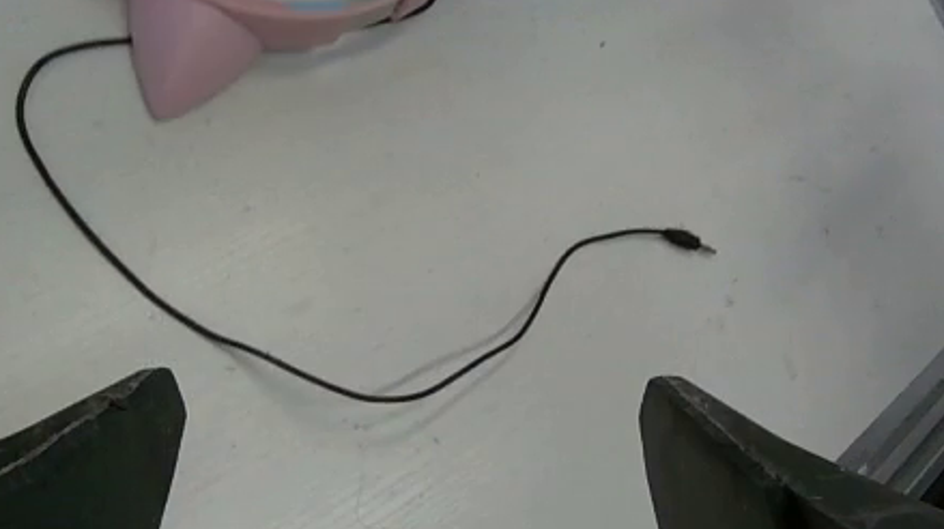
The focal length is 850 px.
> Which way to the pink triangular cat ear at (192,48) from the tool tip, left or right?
Left
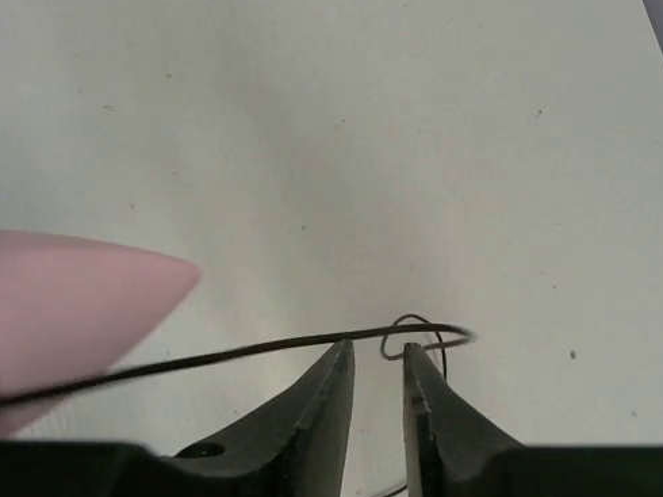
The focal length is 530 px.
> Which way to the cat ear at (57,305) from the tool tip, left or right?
Left
